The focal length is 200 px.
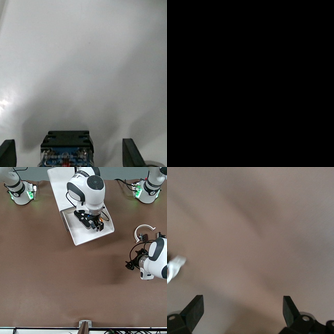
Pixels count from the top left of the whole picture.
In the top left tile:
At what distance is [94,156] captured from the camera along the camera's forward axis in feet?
0.583

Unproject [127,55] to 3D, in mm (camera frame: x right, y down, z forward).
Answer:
(36, -23, 163)

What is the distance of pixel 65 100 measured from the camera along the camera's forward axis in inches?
6.72

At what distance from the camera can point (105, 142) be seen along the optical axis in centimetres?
17.6

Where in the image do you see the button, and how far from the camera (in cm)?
[66,163], 14.3 cm

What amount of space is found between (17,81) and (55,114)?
0.139 ft

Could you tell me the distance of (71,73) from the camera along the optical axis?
0.167m

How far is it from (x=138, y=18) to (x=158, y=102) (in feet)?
0.233

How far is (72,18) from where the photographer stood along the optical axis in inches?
6.30

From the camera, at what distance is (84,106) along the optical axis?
0.561 feet

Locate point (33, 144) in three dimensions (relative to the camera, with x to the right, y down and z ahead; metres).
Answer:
(-0.043, 0.053, 0.178)

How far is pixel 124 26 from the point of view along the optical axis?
0.160 meters

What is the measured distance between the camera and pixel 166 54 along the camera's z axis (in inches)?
6.39

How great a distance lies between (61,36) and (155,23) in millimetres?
77

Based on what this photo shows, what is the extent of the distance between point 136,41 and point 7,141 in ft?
0.413
